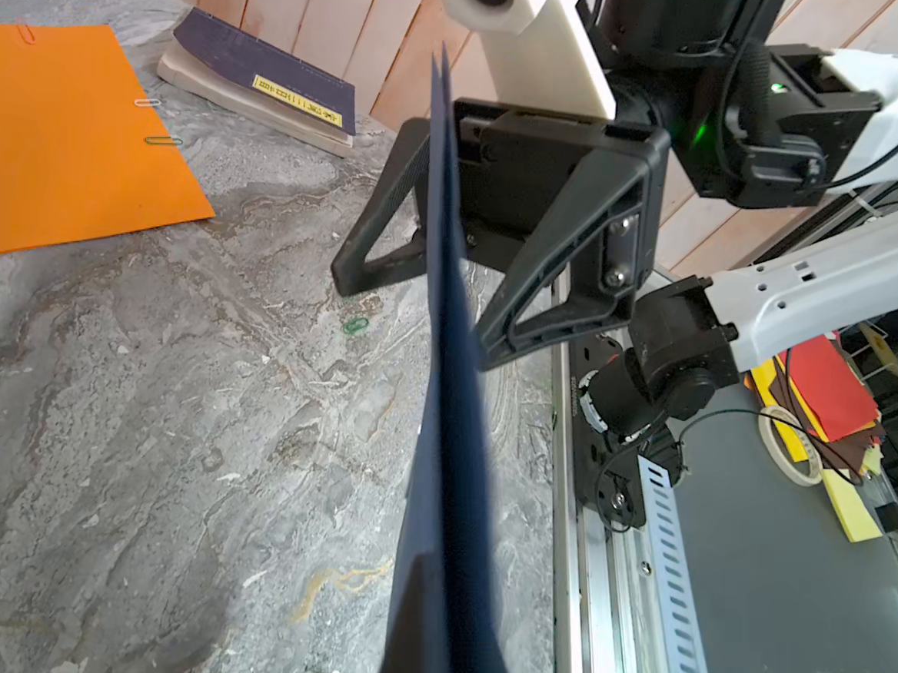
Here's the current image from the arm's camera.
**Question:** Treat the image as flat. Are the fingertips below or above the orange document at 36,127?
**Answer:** In the image, the fingertips are below the orange document at 36,127.

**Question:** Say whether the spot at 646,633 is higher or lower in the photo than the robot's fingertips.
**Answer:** In the photo, the spot at 646,633 appears lower than the robot's fingertips.

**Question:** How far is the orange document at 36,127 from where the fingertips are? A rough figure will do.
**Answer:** 43 centimetres in a straight line.

